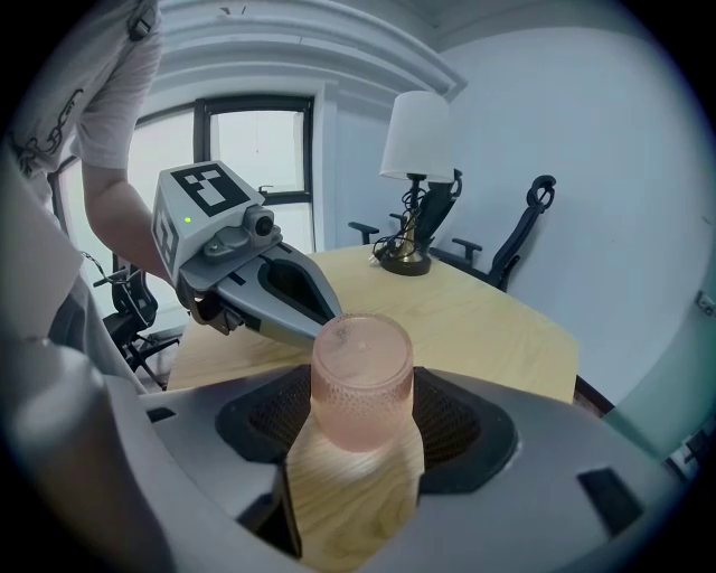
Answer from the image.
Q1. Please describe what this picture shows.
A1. A fisheye view shows a gripper holding a translucent pink cup over a wooden table, with a second gripper held by a person at the left and a lamp and office chairs in the background.

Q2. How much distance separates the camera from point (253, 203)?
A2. about 12.7 cm

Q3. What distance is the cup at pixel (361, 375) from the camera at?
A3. about 7.7 cm

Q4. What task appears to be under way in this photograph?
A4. Handling a cup with grippers.

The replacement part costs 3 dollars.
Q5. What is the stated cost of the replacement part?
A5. 3 dollars

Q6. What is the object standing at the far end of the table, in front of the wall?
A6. It is a table lamp.

